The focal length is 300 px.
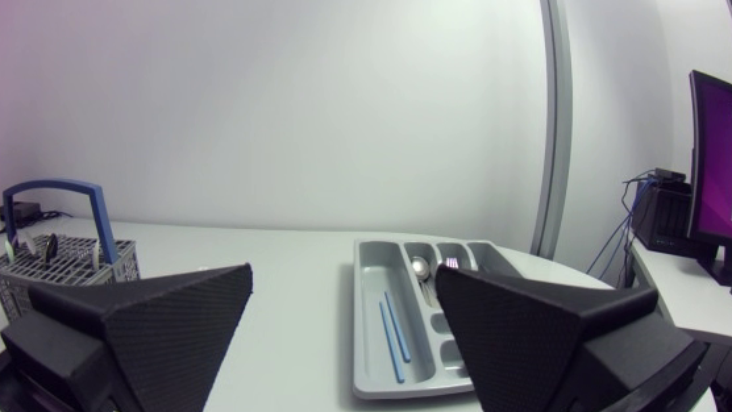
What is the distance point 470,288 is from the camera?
0.090m

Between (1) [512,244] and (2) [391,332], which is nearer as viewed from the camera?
(2) [391,332]

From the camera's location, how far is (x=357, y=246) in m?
0.541

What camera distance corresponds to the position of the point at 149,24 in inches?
23.45

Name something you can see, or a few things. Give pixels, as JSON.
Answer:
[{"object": "organizer", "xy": [366, 356]}]

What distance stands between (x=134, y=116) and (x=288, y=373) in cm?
83.3

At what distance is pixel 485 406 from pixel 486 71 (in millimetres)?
896

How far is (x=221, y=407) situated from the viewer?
22.2 cm

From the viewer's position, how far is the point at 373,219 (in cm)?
83.2

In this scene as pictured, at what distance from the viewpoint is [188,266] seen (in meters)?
0.512

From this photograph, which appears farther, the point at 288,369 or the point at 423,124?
the point at 423,124

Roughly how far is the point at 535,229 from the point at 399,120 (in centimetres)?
46.4

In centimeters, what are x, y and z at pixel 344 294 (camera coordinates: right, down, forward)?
(-3.5, 14.6, 47.9)

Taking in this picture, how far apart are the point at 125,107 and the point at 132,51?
0.177m

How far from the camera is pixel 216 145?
28.55 inches

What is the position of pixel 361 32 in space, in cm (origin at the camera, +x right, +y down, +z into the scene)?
(-0.7, -46.4, 70.6)

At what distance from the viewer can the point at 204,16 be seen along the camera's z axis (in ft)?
2.056
